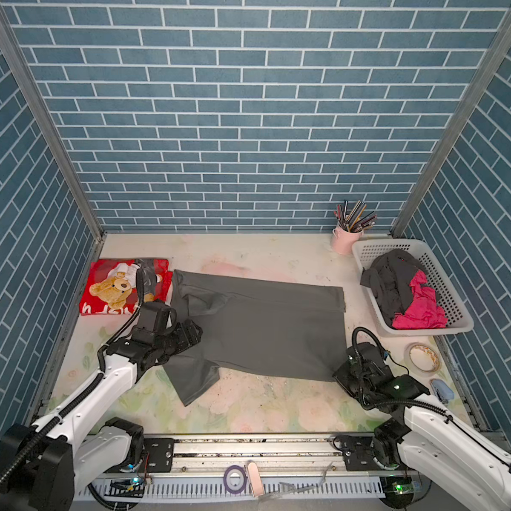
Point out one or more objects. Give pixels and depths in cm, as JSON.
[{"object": "pink tape piece", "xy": [256, 482], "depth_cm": 69.3}, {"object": "purple tape roll", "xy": [234, 466], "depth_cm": 74.2}]
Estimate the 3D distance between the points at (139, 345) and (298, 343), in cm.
49.9
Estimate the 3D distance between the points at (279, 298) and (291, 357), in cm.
20.1
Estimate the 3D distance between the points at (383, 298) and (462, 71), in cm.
64.3
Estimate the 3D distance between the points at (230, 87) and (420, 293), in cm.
82.5
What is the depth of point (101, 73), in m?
0.828
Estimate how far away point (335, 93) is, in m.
0.870
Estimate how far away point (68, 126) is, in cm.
93.8
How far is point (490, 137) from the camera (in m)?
0.823
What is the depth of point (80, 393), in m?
0.496
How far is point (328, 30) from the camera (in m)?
0.755
